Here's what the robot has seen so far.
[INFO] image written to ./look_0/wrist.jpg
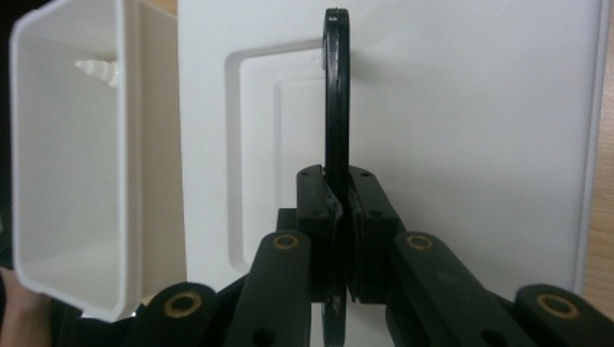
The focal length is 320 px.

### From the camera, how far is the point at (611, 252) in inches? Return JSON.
{"result_in": 7.2}

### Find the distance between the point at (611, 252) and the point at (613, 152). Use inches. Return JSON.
{"result_in": 2.3}

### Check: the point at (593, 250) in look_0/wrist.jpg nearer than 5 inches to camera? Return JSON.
{"result": false}

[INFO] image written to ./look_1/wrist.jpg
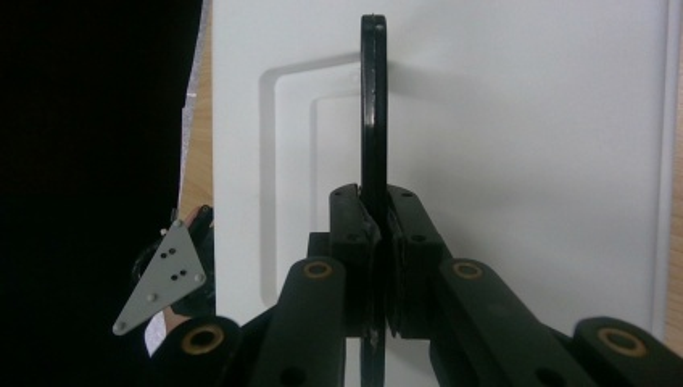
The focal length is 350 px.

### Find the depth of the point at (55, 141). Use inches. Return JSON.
{"result_in": 28.3}

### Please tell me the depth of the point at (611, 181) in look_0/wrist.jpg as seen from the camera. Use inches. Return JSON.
{"result_in": 7.1}

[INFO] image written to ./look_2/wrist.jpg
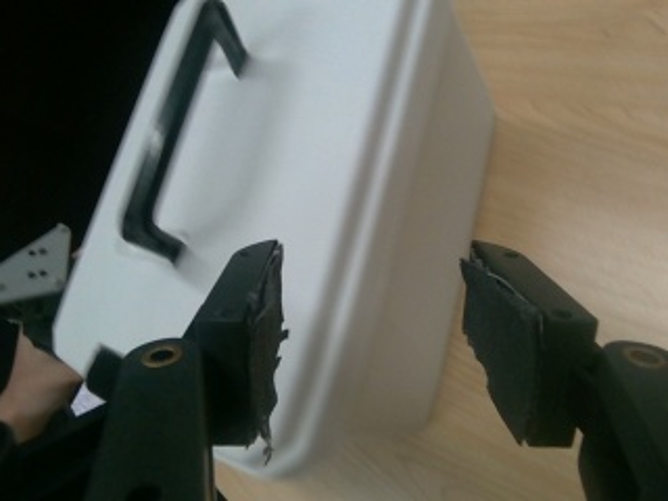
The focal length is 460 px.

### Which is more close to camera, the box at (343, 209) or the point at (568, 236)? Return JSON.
{"result": "box at (343, 209)"}

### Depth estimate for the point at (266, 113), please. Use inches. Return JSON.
{"result_in": 8.0}

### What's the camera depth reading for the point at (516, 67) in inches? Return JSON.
{"result_in": 11.7}

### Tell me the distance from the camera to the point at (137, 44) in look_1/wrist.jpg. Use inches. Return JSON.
{"result_in": 29.8}

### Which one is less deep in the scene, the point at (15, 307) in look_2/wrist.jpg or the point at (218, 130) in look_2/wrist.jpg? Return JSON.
{"result": "point at (218, 130) in look_2/wrist.jpg"}

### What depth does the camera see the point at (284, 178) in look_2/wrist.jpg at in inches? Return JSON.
{"result_in": 7.3}

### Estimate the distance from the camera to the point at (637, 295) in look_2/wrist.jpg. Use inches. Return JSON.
{"result_in": 8.7}

